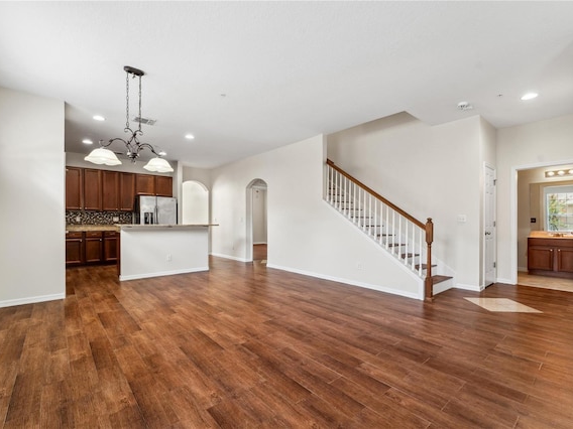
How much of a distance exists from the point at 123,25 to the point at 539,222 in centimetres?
821

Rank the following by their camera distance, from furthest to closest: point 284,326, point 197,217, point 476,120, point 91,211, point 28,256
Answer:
point 197,217 > point 91,211 > point 476,120 > point 28,256 > point 284,326

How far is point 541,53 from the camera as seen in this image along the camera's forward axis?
111 inches

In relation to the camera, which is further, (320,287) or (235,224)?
(235,224)

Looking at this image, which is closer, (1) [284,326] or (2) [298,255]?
(1) [284,326]

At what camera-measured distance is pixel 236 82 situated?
3.44 m

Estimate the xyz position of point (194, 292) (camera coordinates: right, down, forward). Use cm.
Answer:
(-146, 124, 444)

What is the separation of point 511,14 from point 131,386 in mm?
4068

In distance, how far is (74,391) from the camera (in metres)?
1.90

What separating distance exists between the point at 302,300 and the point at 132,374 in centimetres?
237

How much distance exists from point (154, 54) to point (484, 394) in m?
4.01

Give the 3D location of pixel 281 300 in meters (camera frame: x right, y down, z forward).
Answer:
(-0.07, 1.24, 4.03)

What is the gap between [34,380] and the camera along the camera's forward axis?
2.03 meters

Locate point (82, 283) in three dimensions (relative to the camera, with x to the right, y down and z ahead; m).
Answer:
(-3.70, 1.25, 5.07)

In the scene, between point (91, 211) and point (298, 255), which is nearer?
point (298, 255)

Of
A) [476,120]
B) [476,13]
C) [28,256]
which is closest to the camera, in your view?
[476,13]

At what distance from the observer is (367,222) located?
18.5 feet

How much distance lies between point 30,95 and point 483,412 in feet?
19.1

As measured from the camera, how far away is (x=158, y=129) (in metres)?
5.30

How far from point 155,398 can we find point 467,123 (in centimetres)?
547

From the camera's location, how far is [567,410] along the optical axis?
1.73 m

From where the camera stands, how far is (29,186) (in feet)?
12.4

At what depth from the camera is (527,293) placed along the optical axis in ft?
14.5
